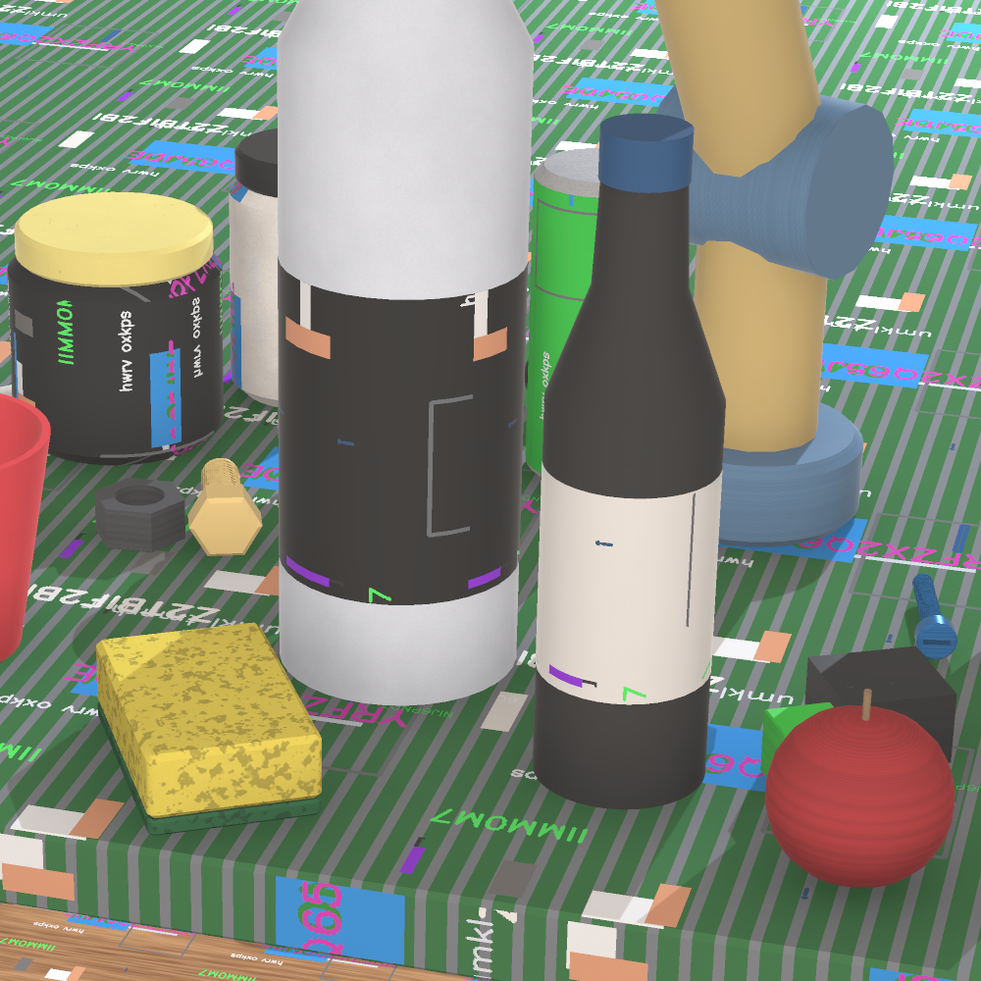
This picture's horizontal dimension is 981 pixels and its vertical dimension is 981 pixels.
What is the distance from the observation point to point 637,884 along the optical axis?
104.6 cm

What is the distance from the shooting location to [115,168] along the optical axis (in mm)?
1715

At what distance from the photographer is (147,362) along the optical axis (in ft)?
4.359

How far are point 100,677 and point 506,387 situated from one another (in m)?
0.175

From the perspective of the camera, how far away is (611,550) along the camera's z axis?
1.053 m

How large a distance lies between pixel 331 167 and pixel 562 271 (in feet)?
0.760

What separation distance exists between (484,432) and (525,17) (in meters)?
0.926

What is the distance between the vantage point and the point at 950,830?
1083 millimetres

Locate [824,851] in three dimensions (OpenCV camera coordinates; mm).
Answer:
(106, 114, 1023)

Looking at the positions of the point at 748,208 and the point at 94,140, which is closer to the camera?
the point at 748,208

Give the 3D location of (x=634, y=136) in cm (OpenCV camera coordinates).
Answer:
(4.5, -11.1, 101.6)

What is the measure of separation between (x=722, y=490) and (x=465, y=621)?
0.168 meters

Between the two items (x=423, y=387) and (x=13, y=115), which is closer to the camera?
(x=423, y=387)

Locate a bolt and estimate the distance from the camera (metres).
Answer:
(932, 624), 1.194 metres

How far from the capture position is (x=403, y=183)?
107.8 cm

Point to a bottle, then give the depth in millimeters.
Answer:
(631,497), 1045 millimeters

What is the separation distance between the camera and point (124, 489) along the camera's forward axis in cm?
128.7

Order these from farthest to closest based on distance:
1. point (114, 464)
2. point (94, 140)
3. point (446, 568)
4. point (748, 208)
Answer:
point (94, 140)
point (114, 464)
point (748, 208)
point (446, 568)

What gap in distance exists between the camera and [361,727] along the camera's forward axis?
114.1cm
